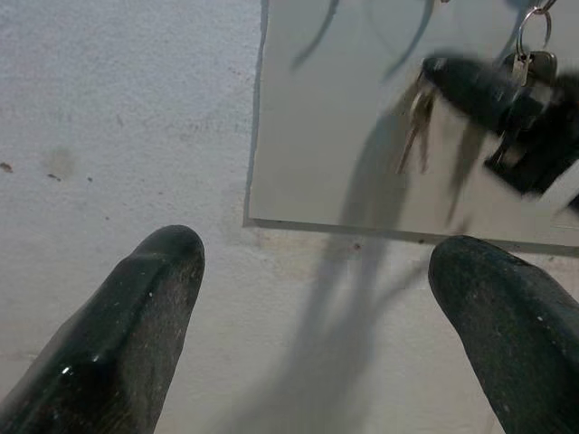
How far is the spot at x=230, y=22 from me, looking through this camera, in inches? 10
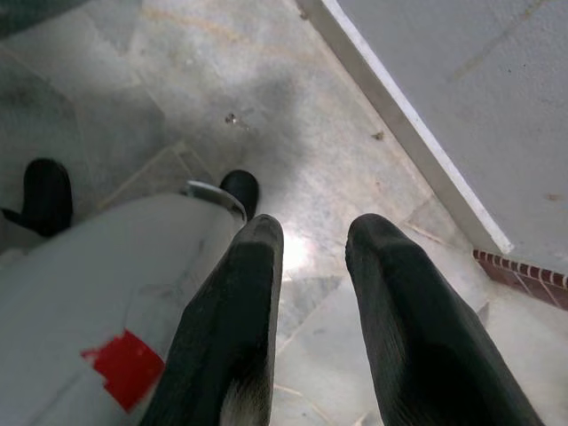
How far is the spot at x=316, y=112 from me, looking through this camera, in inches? 24
